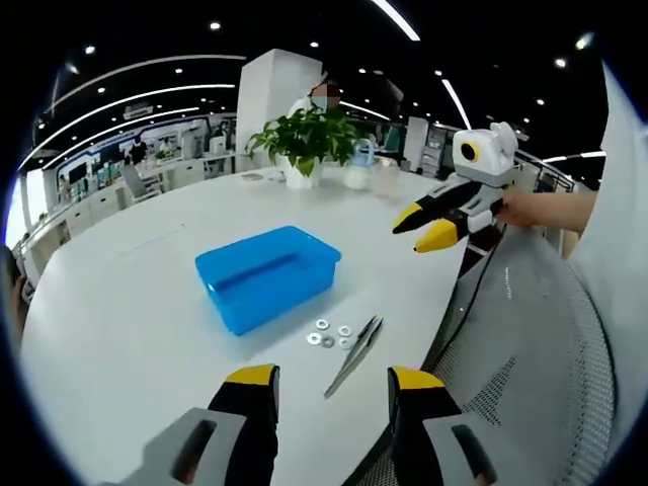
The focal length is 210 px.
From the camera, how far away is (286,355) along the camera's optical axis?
207mm

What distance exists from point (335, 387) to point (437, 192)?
253mm

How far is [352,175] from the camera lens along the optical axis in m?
0.76

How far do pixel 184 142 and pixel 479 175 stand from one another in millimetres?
3616

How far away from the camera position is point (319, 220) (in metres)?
0.51

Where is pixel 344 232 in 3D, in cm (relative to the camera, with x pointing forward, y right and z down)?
(46.7, 2.0, -6.9)

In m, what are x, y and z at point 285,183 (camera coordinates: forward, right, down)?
(0.822, -0.210, -0.331)

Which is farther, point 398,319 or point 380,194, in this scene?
point 380,194

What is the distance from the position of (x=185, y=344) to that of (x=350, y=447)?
0.21 meters

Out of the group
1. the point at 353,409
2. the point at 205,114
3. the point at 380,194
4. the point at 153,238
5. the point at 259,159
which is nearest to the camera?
the point at 353,409

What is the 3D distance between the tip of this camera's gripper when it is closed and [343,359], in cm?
10.4

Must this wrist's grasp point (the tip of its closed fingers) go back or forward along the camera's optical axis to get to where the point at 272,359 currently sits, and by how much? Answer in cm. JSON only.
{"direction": "forward", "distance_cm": 8.5}

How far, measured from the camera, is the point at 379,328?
0.25 m

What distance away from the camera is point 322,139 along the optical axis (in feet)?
1.99

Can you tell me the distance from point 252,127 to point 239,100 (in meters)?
0.77

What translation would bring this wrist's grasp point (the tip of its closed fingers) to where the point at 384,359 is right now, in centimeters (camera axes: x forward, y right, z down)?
(9.7, 4.9, 4.6)

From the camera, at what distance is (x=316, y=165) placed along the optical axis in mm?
693

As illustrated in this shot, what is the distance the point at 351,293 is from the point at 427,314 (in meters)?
0.11

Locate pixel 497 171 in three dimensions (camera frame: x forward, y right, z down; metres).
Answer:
(0.172, 0.181, -0.104)

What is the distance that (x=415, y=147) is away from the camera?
464.7cm

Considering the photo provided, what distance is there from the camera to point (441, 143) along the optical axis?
171.41 inches

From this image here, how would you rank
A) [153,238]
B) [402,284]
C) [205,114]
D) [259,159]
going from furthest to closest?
[205,114] → [259,159] → [153,238] → [402,284]

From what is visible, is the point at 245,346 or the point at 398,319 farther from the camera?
the point at 398,319

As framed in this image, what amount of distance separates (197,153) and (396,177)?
3.22 m

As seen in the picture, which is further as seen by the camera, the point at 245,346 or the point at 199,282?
the point at 199,282

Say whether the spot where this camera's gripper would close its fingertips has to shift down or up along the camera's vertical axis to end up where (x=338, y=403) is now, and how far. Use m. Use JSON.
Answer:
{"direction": "down", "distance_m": 0.071}

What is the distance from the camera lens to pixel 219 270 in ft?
0.90
